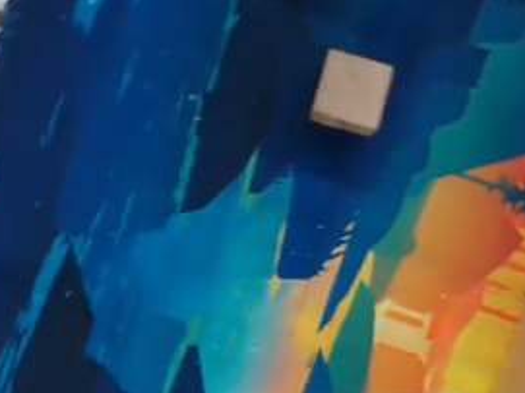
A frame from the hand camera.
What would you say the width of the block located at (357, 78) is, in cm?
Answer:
Somewhere near 2.9 cm.
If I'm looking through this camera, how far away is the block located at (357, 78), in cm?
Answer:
About 38.7 cm from the camera.
